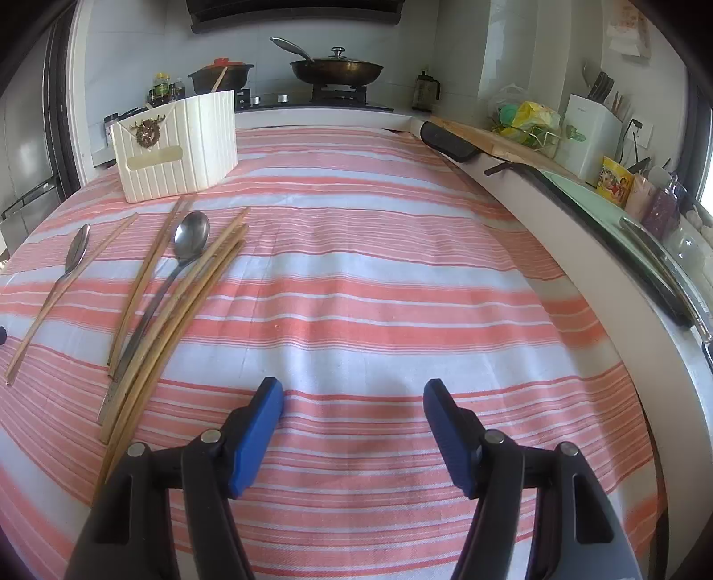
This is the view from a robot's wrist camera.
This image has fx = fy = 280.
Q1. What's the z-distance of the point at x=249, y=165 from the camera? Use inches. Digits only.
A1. 13.4

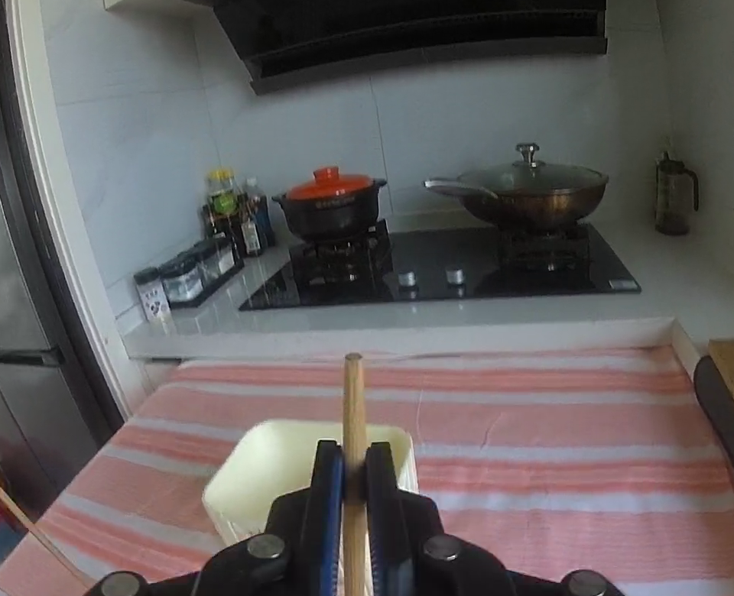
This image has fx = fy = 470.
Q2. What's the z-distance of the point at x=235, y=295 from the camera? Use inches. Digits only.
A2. 39.5

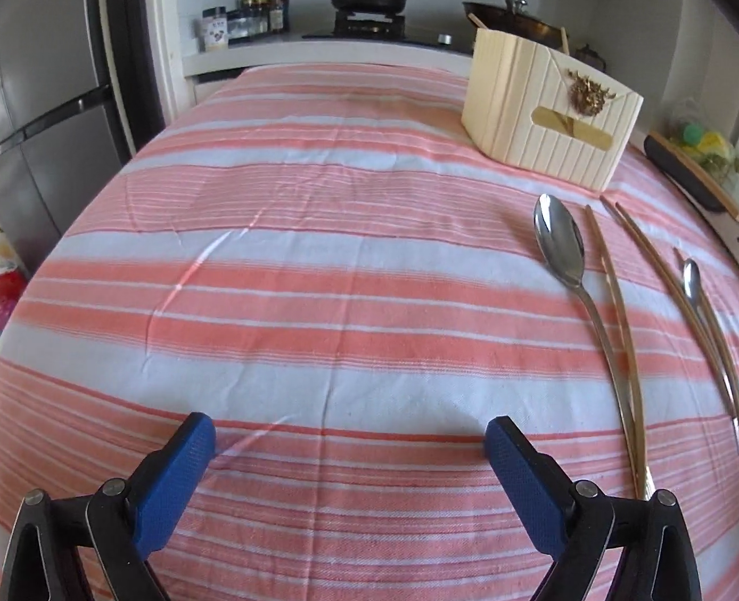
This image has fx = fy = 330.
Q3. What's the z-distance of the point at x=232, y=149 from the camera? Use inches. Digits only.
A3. 9.5

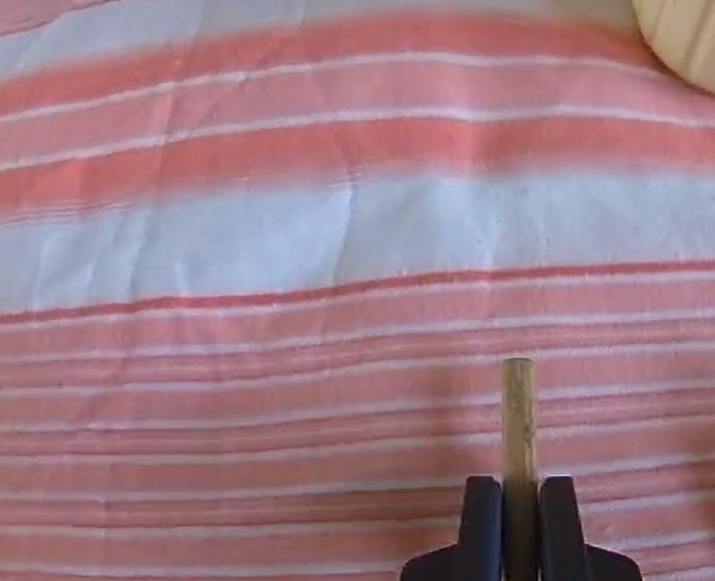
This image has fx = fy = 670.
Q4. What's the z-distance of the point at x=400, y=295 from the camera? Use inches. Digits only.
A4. 5.9

